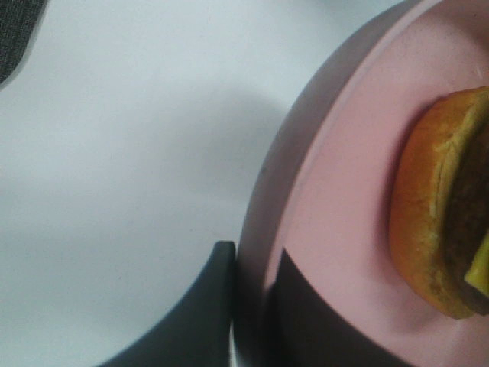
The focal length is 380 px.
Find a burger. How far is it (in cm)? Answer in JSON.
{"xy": [435, 222], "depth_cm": 14.4}
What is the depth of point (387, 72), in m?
0.142
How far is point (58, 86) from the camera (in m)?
0.221
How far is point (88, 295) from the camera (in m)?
0.260
